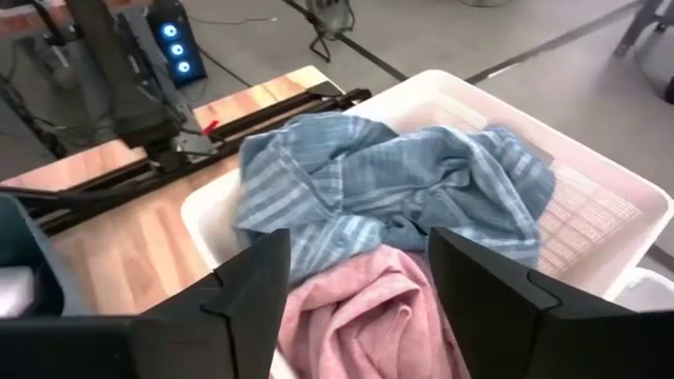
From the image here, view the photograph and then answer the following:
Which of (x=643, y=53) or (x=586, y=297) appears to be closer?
(x=586, y=297)

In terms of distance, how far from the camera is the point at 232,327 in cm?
5.8

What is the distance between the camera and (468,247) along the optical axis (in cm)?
8.9

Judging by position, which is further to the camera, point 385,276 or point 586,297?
point 385,276

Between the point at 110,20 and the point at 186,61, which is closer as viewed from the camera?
the point at 110,20

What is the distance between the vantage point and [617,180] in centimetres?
33.9

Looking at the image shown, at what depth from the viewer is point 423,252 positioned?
42.5 cm

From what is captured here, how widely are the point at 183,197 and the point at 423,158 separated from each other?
43.0 cm

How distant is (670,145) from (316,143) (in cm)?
234.7

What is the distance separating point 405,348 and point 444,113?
30.5 cm

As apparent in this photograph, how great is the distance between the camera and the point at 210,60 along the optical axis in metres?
2.45

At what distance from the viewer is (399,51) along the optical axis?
8.271ft

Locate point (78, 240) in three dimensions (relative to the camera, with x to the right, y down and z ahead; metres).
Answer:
(-0.421, 0.087, 0.558)

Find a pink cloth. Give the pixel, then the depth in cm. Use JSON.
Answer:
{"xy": [375, 305], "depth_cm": 33.1}

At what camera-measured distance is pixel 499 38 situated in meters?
2.60

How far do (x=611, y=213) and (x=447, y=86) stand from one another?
23.5cm

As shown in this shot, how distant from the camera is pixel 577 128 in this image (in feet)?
6.38

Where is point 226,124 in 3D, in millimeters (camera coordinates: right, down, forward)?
(-221, -128, 700)
